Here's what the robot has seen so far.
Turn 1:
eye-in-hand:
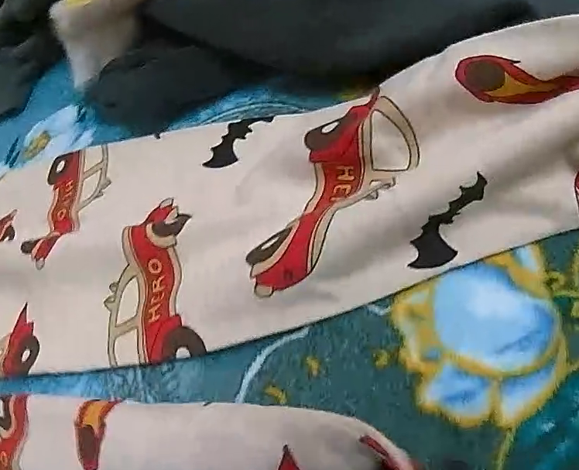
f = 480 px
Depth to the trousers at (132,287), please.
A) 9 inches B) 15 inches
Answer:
A
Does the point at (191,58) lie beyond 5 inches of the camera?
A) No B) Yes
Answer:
B
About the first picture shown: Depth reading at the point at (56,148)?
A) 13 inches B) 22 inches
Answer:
A
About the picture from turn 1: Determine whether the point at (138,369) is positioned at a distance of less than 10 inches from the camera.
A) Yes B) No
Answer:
A
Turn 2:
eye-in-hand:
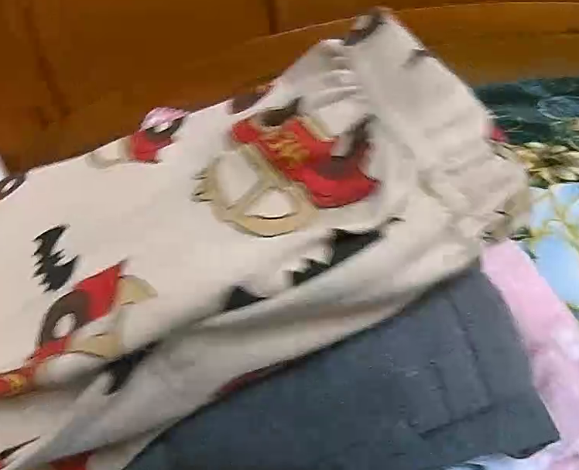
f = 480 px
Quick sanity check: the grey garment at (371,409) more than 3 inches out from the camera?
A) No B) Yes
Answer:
B
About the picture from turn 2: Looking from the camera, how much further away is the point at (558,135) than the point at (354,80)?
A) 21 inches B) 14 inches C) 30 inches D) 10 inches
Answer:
D
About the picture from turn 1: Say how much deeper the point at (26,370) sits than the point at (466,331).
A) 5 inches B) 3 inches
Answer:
B
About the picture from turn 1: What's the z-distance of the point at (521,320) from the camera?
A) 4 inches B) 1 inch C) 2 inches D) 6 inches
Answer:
D
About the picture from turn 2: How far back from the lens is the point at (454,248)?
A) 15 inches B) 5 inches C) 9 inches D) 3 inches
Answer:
B
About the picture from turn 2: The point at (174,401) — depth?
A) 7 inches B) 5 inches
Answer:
B
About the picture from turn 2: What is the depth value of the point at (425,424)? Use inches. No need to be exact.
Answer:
5 inches
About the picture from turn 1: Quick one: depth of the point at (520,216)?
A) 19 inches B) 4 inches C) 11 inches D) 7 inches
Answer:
D
